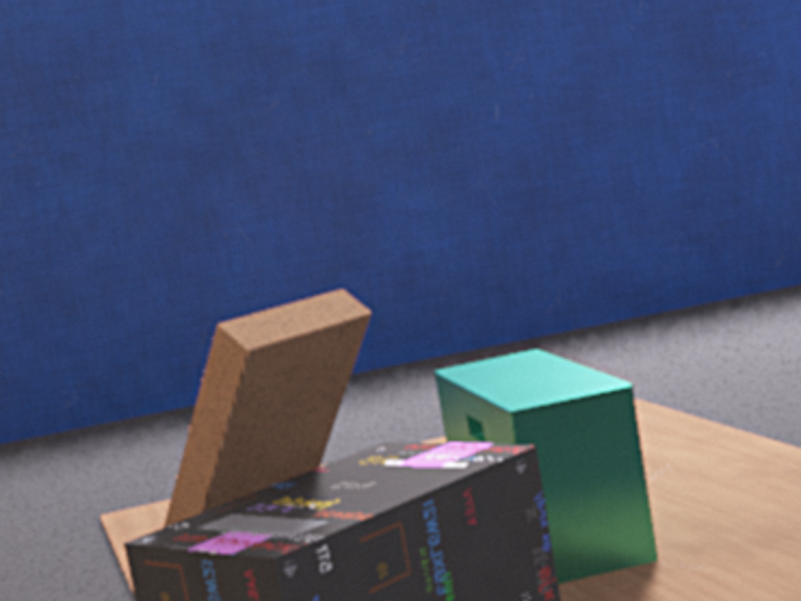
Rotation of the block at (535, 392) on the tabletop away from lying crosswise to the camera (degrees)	78
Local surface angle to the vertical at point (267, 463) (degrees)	36
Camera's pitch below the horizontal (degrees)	6
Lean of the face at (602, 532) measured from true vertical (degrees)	0
